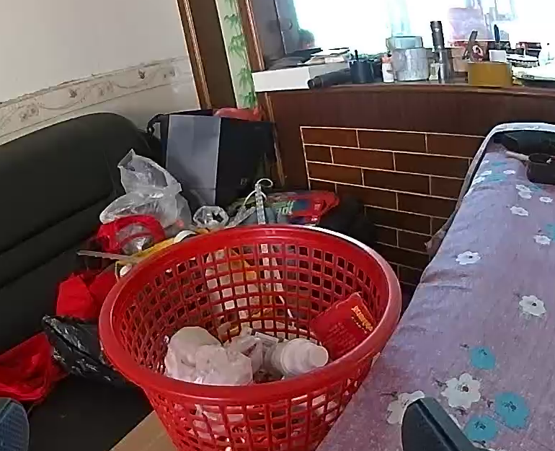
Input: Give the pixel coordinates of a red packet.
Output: (345, 325)
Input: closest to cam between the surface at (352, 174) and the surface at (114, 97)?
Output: the surface at (352, 174)
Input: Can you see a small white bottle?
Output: yes
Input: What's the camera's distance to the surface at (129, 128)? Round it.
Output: 125 cm
